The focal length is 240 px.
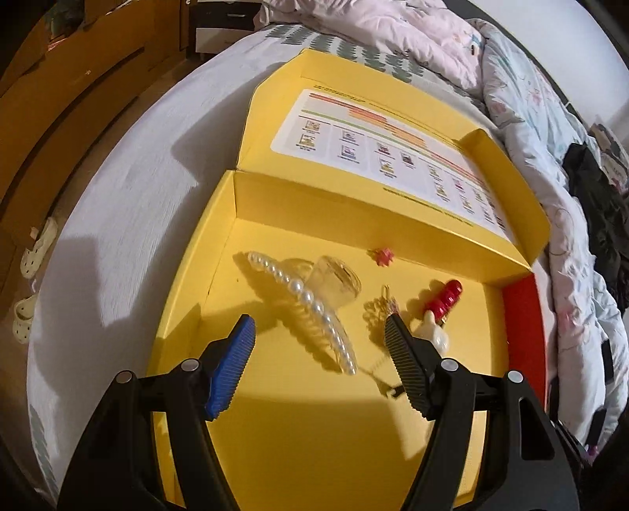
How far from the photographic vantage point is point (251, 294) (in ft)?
0.554

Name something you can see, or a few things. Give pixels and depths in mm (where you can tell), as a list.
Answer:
- open yellow box (315, 432): 133 mm
- red-bead clip (446, 297): 188 mm
- rumpled duvet (531, 118)
- white bow-shaped clip (434, 336)
- box lid (374, 130): 236 mm

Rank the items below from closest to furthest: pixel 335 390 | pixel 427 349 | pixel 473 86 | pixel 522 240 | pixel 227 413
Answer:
pixel 427 349
pixel 227 413
pixel 335 390
pixel 522 240
pixel 473 86

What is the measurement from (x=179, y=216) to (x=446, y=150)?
33.1cm

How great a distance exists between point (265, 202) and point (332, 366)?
0.128 metres

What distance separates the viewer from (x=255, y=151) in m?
0.162

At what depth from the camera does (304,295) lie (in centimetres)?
14.8

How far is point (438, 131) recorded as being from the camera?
1.069 ft

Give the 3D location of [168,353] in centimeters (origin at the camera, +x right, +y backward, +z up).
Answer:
(-7.5, -10.0, -5.0)

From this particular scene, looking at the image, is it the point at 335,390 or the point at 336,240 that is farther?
the point at 336,240

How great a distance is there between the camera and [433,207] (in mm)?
186

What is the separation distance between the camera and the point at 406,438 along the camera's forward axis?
0.140 metres

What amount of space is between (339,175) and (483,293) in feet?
0.681

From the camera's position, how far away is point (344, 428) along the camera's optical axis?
0.452ft

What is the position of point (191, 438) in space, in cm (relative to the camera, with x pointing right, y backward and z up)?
(-3.2, -4.3, -4.7)

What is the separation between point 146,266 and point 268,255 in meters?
0.096

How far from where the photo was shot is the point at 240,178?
0.157 metres

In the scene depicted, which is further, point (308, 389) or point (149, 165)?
point (149, 165)
